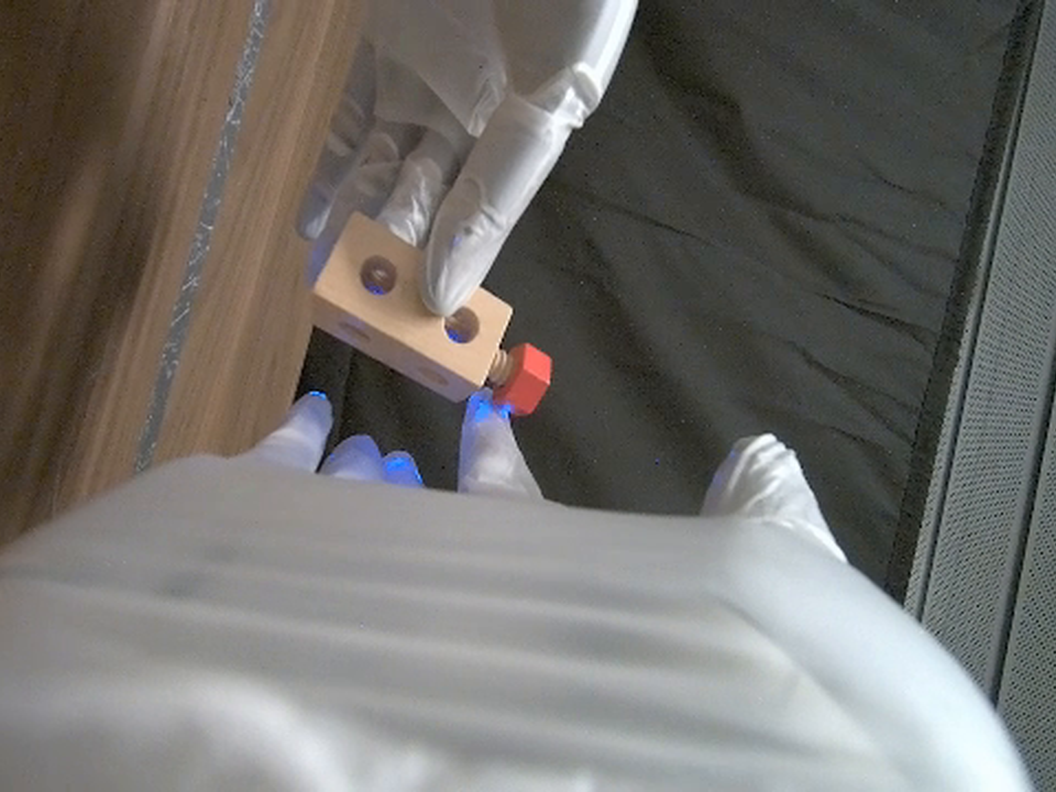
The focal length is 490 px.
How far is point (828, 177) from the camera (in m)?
0.65
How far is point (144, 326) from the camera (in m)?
0.28
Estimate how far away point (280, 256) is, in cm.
43.4
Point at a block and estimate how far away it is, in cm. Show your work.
Pixel: (405, 313)
Endpoints: (326, 263), (493, 356)
Span in the image = √((493 − 326)² + (356 − 263)²) = 191 px
Real span ≈ 6.2 cm
Distance = focal length × real span ÷ span in the image = 490 × 6.2 ÷ 191 = 15.9 cm
